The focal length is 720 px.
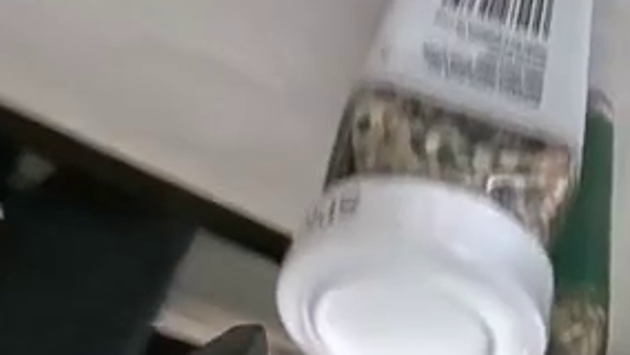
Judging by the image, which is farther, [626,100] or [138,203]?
[138,203]

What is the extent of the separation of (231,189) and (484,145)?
166 millimetres

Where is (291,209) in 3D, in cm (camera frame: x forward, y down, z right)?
(27.4, 1.2, -0.8)

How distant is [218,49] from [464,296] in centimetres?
14.3

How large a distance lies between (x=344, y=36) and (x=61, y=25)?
0.098 m

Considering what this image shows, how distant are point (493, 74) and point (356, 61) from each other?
0.283 ft

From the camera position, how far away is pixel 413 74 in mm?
133

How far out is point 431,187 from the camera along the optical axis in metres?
0.119

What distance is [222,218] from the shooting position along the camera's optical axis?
0.293m

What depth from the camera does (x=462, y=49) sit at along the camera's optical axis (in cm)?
14.0

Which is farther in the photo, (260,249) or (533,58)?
(260,249)

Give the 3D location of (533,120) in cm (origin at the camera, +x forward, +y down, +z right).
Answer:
(13.1, -1.0, 4.1)

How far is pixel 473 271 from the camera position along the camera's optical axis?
0.112 metres

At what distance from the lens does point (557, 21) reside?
15.8 centimetres

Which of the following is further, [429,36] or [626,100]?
[626,100]

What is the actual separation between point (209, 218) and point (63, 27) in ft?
0.295

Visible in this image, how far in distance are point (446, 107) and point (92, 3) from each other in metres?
0.149

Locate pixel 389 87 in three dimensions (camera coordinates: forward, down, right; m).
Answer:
(0.131, -0.016, 0.014)

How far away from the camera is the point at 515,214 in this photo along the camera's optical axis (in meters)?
0.122

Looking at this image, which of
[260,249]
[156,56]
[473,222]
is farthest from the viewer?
[260,249]

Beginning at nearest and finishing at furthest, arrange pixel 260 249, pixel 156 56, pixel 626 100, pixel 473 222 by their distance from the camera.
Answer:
pixel 473 222 < pixel 626 100 < pixel 156 56 < pixel 260 249

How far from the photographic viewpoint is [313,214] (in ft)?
0.412

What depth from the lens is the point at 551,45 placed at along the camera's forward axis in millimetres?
150
